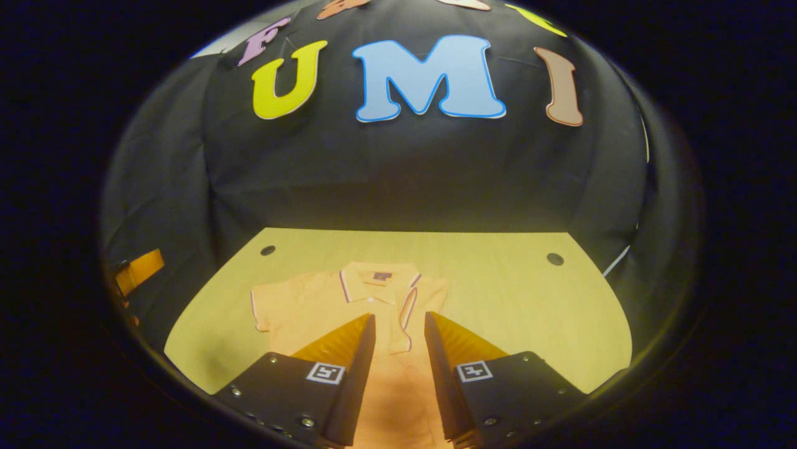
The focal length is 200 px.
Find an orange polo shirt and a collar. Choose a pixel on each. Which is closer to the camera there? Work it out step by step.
Orange polo shirt: pixel (302, 306), depth ≈ 35.5 cm
Collar: pixel (396, 276), depth ≈ 43.4 cm
Comparison: 35.5 < 43.4
Closer: orange polo shirt
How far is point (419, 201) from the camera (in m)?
0.546
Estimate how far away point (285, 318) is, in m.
0.321
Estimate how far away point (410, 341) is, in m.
0.277
